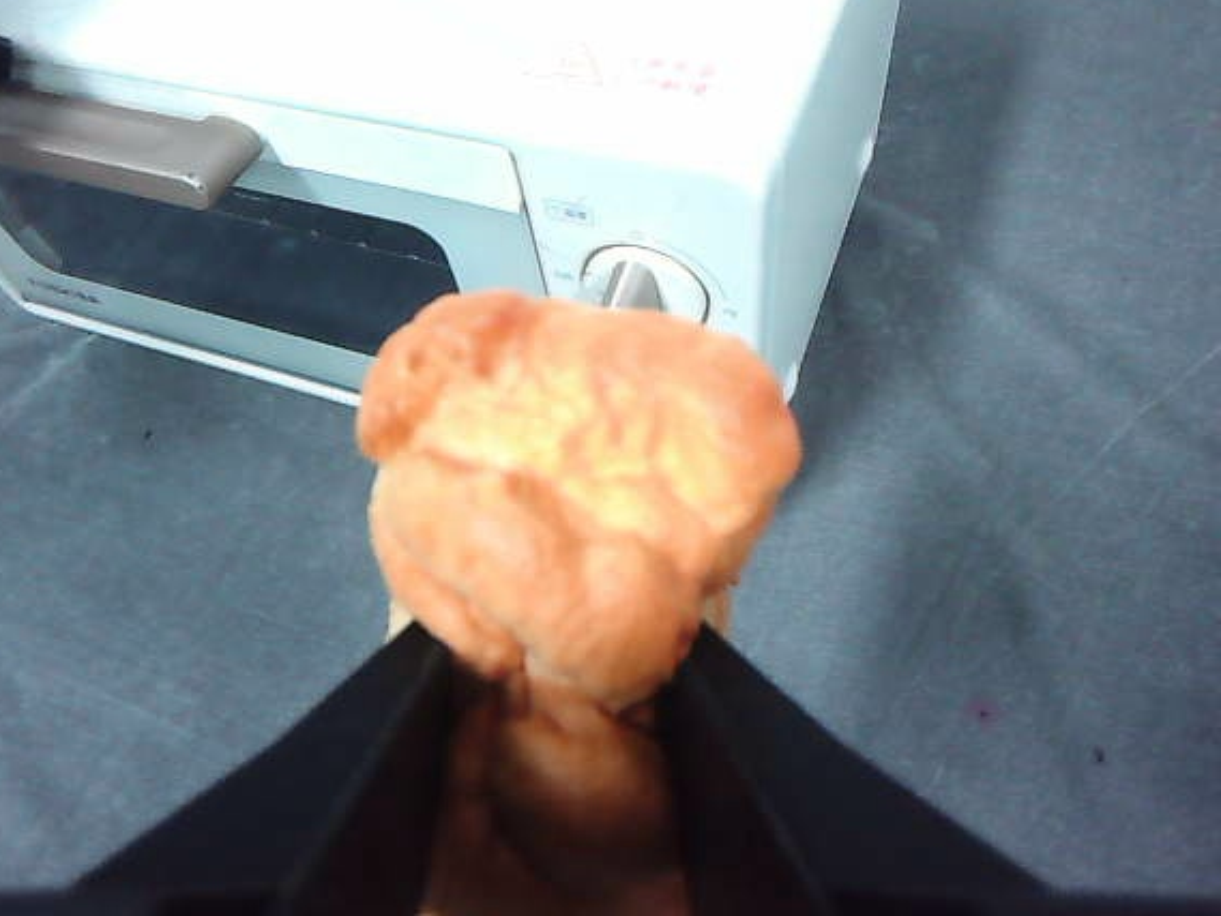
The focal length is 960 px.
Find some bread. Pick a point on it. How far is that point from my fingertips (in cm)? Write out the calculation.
Where the fingertips would meet: at (559, 630), depth ≈ 12.3 cm
Bread: at (589, 464), depth ≈ 9.9 cm
Forward = object depth − fingertip depth = 9.9 − 12.3 = -2.4 cm
Right of the fingertips ≈ 0.3 cm
Down from the fingertips ≈ -2.3 cm
Straight-line distance = √(forward² + right² + down²) = √((-2.4)² + 0.3² + (-2.3)²) = 3.3 cm
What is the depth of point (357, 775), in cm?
8.0
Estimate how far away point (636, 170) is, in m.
0.229
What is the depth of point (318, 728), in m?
0.088
